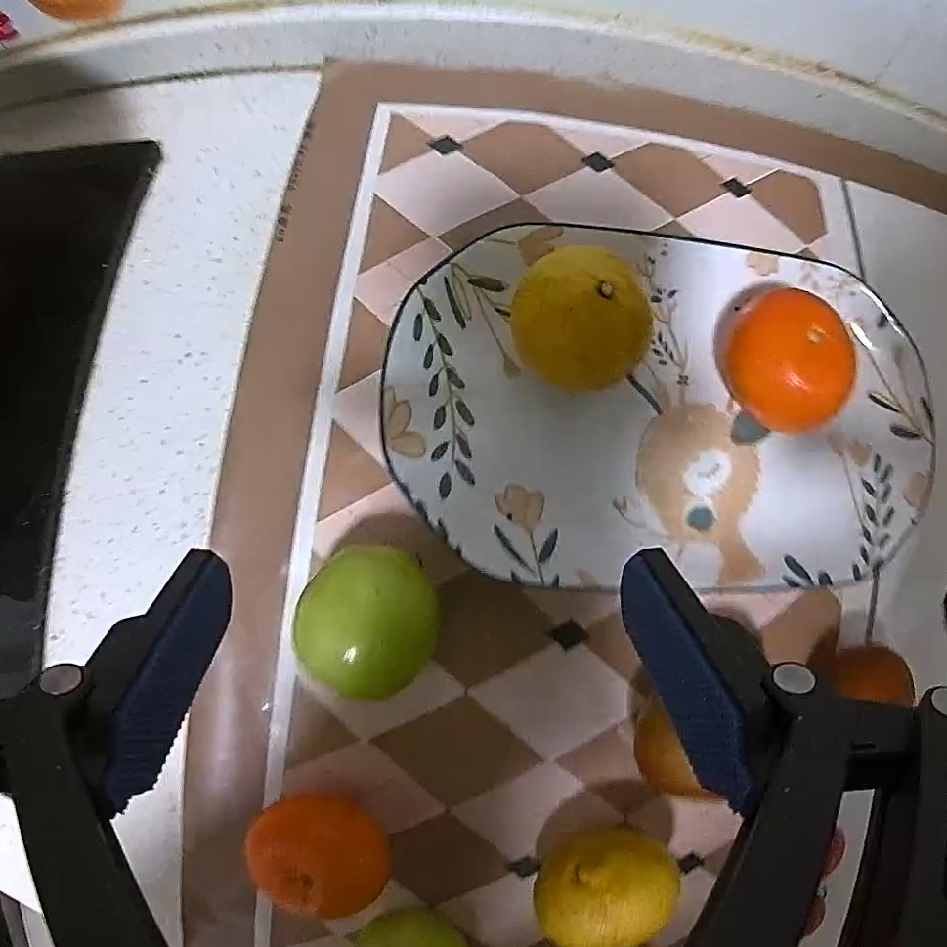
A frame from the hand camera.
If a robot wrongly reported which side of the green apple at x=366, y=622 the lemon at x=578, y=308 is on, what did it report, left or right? left
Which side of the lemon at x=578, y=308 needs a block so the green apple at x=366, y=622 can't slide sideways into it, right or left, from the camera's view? left
